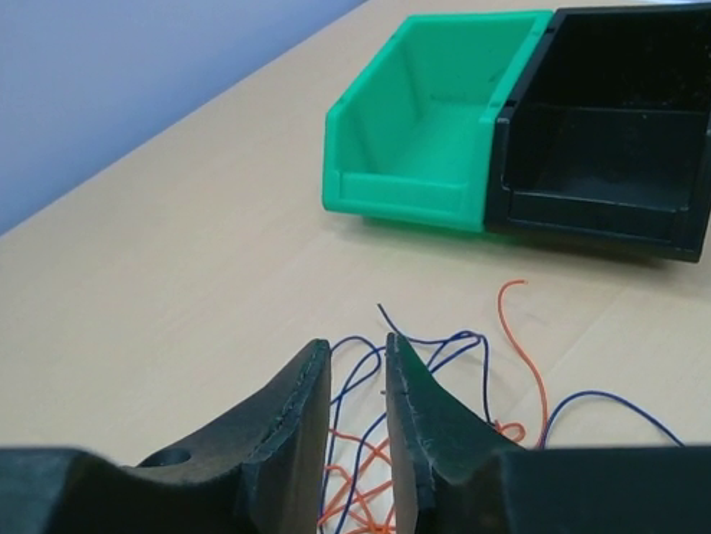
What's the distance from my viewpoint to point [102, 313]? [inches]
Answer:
17 in
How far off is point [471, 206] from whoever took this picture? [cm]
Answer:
35 cm
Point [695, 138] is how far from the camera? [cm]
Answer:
38 cm
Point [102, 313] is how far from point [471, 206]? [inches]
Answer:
11 in
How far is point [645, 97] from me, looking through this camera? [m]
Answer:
0.41 m
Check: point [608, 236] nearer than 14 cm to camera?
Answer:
no
